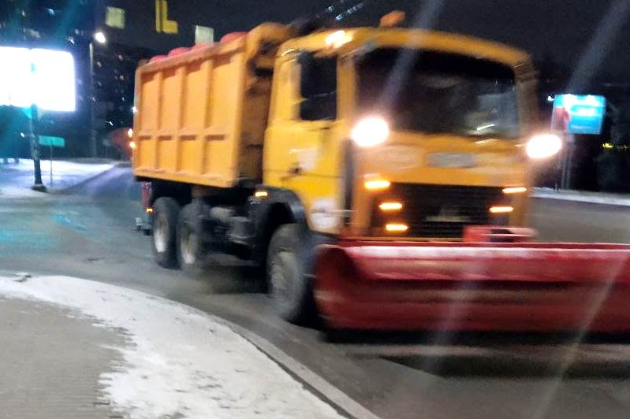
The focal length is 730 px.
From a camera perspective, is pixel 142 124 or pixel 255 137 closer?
pixel 255 137

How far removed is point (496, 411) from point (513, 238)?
2253 millimetres

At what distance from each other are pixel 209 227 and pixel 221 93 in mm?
2120

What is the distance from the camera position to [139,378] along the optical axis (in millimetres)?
5408

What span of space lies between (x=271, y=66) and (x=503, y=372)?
15.7ft

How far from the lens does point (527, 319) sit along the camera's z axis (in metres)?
6.95

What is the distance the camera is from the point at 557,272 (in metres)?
6.87

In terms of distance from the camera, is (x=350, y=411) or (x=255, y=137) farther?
(x=255, y=137)

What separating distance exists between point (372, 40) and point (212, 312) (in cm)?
375

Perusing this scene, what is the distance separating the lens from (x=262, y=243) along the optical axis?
900cm

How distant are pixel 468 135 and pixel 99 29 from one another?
43.9 m

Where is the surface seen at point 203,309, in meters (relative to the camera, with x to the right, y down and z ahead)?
(-1.36, 1.22, 8.91)

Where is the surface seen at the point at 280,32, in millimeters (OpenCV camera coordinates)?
(-433, -2212, 9082)

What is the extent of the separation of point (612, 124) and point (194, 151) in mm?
66114

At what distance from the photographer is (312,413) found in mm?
4949

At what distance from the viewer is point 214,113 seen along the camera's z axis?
10.0 metres

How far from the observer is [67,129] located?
7804 cm

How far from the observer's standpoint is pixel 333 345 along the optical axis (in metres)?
7.33

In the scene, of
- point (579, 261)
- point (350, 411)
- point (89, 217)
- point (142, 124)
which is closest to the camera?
point (350, 411)

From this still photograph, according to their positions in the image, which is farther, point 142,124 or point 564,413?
point 142,124

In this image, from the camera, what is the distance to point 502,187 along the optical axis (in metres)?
7.92

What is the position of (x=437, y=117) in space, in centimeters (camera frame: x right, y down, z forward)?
(130, -98, 773)

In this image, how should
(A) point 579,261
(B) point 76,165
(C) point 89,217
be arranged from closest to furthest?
(A) point 579,261 < (C) point 89,217 < (B) point 76,165
